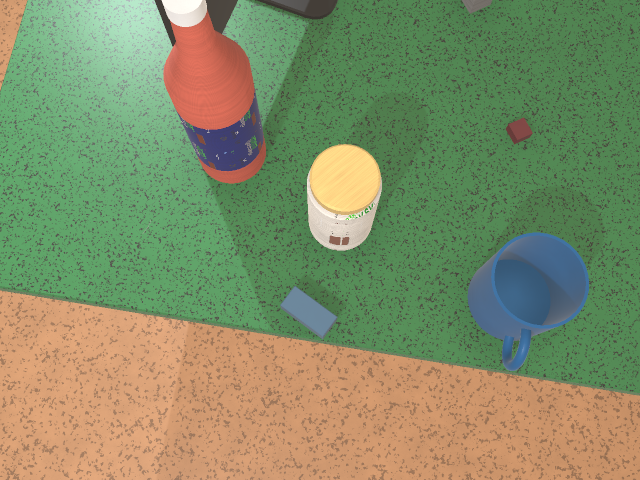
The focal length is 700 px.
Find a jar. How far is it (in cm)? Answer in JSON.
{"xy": [343, 196], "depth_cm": 62.4}
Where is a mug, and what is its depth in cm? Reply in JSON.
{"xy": [528, 291], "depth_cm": 74.7}
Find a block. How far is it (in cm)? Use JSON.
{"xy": [519, 130], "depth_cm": 78.2}
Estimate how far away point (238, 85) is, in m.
0.595
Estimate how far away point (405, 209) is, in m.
0.773
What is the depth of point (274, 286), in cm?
75.2
